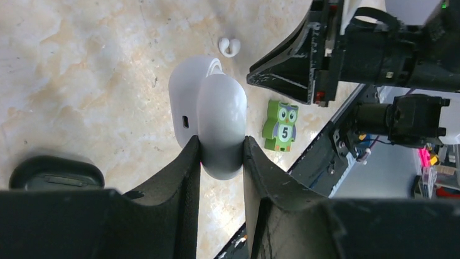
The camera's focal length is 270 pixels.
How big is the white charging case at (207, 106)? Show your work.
Real size ≈ 5.9 cm
Endpoints: (207, 56), (207, 173)
Size in the image = 173 − 56 = 117 px
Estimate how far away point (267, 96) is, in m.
0.386
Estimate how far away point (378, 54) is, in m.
0.235
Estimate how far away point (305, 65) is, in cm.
26.9
